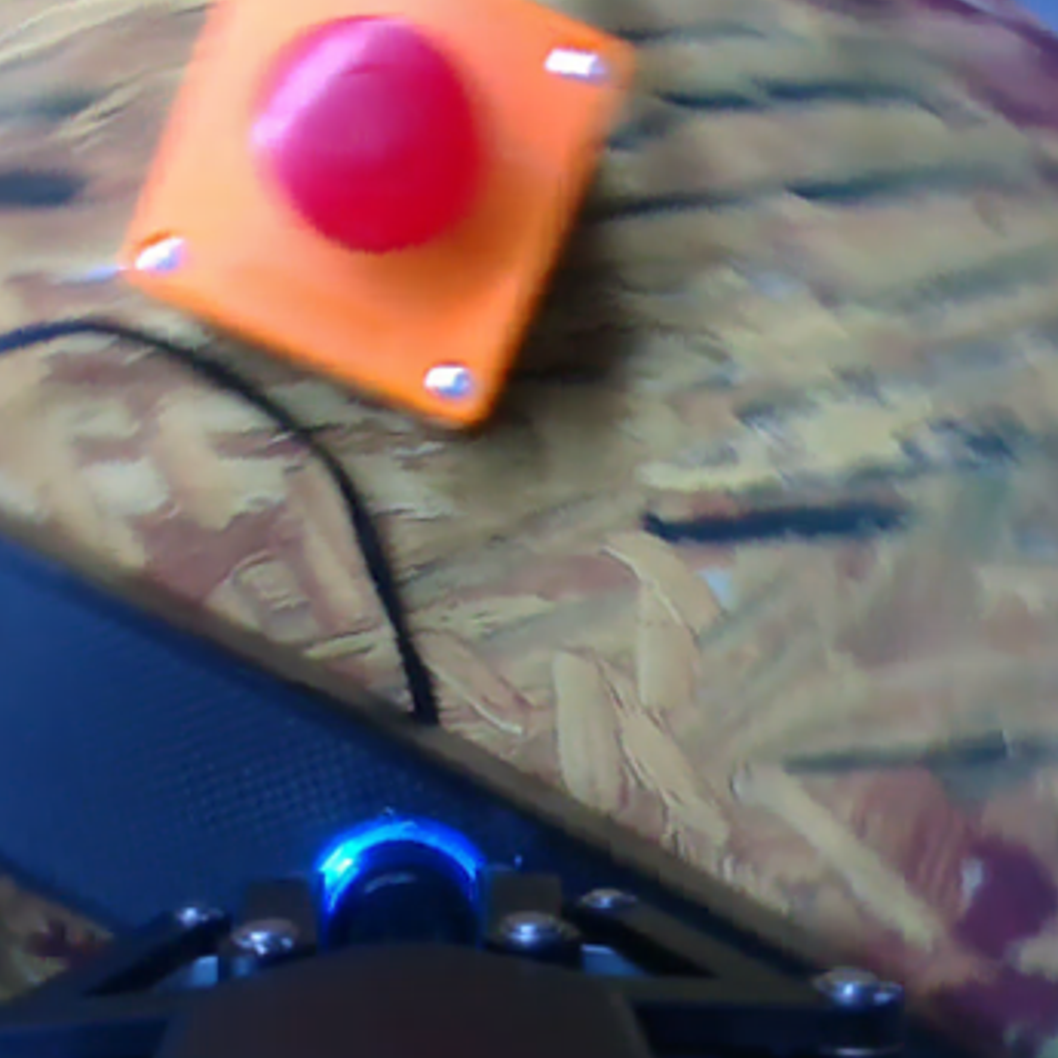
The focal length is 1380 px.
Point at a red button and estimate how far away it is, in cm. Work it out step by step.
Pixel: (363, 133)
Endpoints: (307, 38), (438, 235)
Apparent span = √((438 - 307)² + (235 - 38)²) = 237 px
Actual span ≈ 4.0 cm
Distance from the camera = focal length × actual span / apparent span = 1380 × 4.0 / 237 = 23.3 cm
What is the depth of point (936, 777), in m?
0.324
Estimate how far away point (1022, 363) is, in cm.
32.4
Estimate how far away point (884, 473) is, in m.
0.324
